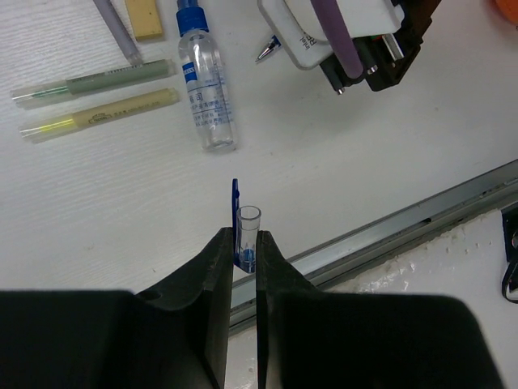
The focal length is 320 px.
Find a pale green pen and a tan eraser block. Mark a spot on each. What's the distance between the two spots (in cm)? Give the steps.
Pale green pen: at (54, 92), depth ~ 23.7 cm
Tan eraser block: at (141, 18), depth ~ 23.7 cm
Offset in the image plane ~ 8.6 cm
Depth offset = 23.7 - 23.7 = 0.0 cm
Straight-line distance = sqrt(offset in the image plane**2 + depth offset**2) = sqrt(8.6**2 + 0.0**2) = 8.6 cm
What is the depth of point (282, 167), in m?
0.301
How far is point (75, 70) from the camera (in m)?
0.240
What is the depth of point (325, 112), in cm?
30.3
